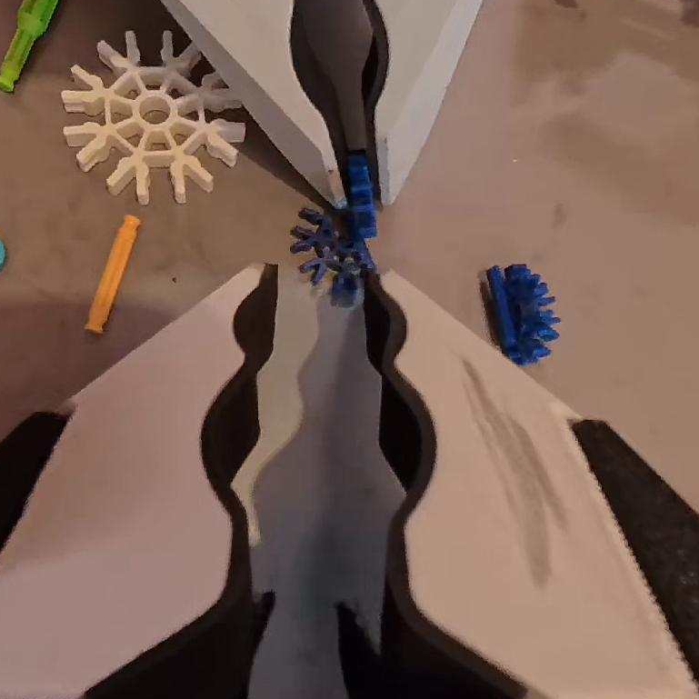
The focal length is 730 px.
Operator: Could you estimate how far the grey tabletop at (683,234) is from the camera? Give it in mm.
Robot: 179
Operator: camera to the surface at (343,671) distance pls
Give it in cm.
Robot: 14.4
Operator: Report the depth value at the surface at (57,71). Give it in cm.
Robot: 15.8
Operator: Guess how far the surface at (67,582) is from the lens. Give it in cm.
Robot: 7.2
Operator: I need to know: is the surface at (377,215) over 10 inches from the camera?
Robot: no
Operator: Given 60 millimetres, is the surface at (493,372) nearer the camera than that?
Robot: no
